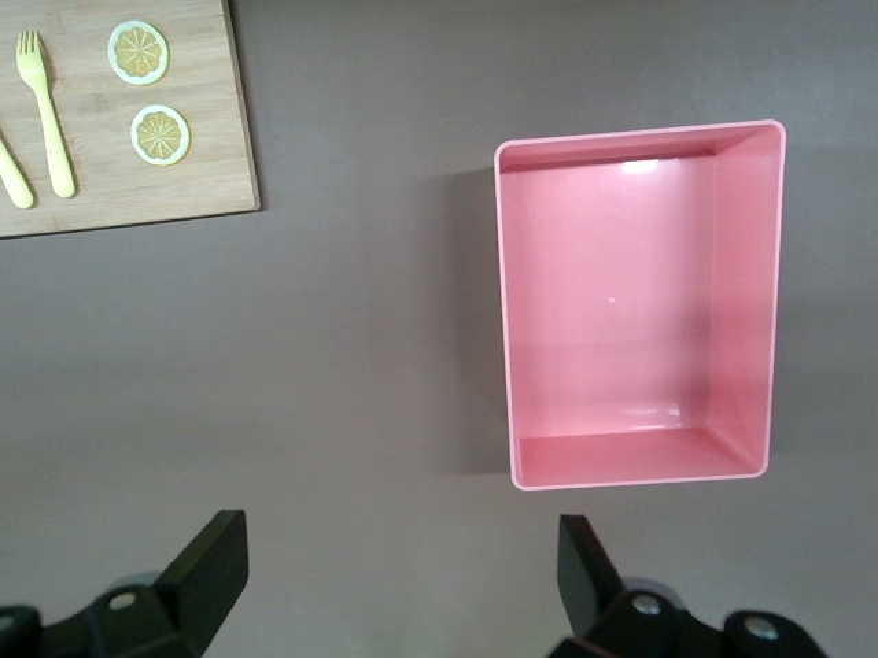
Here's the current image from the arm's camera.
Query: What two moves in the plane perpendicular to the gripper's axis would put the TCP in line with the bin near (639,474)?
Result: Move the gripper 20.3cm to the right and 11.7cm down.
